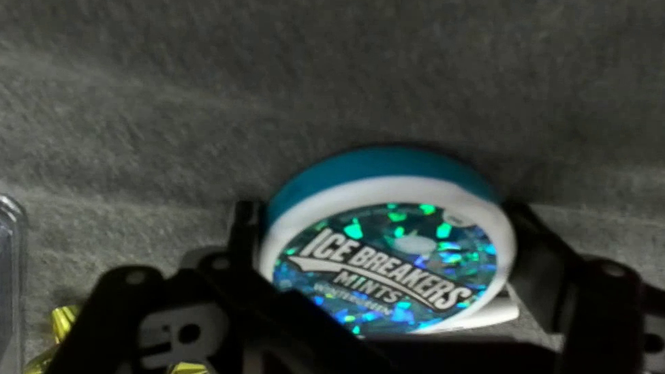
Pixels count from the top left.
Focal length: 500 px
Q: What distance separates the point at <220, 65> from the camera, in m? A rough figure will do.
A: 0.12 metres.
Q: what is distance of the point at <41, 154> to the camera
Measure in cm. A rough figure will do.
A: 14 centimetres.
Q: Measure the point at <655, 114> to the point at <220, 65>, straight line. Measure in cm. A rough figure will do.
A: 12 centimetres.
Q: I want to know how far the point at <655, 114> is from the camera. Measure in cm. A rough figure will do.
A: 14 centimetres.
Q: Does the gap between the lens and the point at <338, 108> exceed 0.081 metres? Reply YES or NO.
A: YES.
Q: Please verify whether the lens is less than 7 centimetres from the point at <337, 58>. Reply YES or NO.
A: NO.
